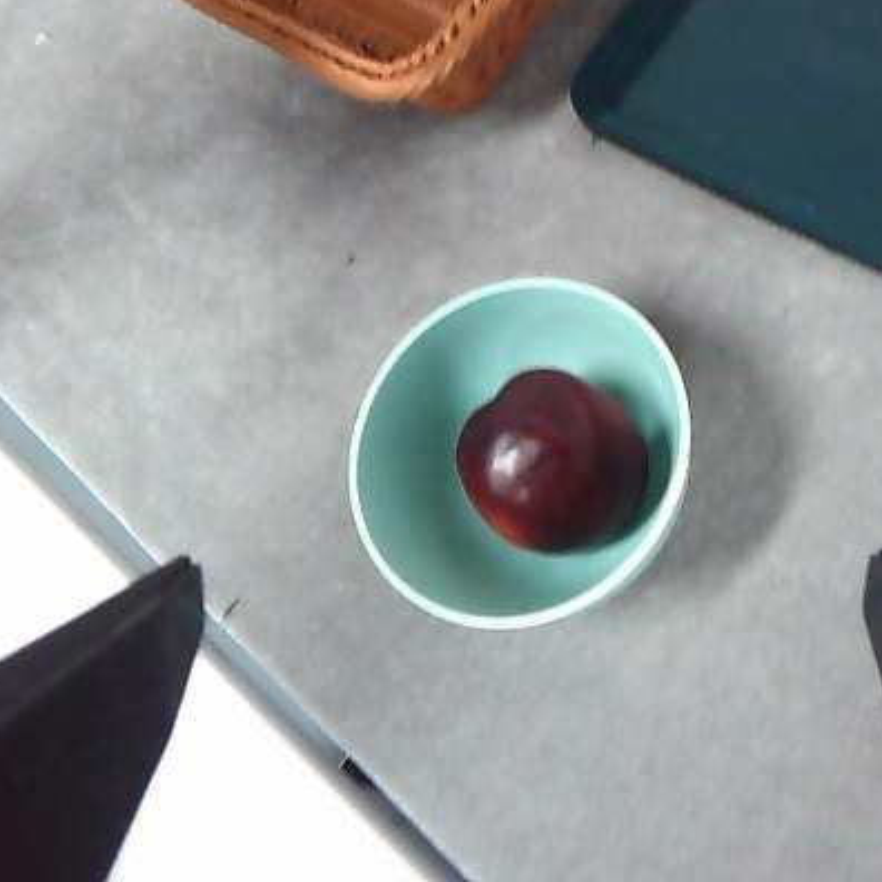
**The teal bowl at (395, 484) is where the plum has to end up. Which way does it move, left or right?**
left

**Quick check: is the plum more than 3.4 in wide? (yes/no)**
no

